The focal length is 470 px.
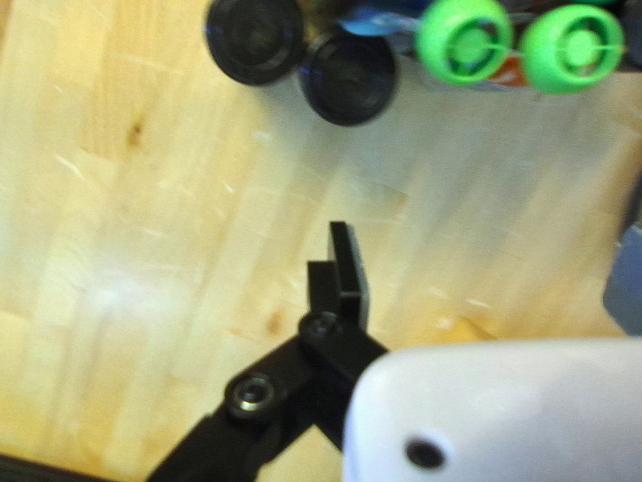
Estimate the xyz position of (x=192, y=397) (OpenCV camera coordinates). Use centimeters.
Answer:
(-10.8, 13.2, 39.0)

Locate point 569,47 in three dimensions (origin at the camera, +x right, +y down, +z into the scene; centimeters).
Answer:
(9.3, -7.3, 18.1)

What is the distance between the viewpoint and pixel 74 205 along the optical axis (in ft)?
1.061

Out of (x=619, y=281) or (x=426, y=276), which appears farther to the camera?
(x=426, y=276)

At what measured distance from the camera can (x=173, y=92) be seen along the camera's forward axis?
306mm

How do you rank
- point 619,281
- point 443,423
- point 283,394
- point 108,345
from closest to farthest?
point 443,423 → point 283,394 → point 619,281 → point 108,345

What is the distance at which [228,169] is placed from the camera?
328mm

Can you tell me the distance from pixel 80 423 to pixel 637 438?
1.380ft

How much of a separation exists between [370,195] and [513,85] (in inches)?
5.45

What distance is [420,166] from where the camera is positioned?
34.4 cm

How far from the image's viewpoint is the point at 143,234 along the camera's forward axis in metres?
0.337

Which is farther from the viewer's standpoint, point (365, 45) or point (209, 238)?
point (209, 238)

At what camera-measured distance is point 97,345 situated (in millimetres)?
364

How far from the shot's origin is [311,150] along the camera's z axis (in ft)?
1.084

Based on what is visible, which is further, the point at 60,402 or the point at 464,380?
the point at 60,402

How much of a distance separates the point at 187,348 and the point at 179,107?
0.189m

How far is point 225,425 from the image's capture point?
9.8cm

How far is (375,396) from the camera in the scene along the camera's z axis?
3.35 inches

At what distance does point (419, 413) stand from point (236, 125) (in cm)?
27.2

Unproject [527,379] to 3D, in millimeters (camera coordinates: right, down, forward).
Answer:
(36, 24, 85)

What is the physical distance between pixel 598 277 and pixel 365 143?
0.226 m

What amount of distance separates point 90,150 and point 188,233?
87 mm

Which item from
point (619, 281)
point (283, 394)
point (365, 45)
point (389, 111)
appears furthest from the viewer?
point (389, 111)
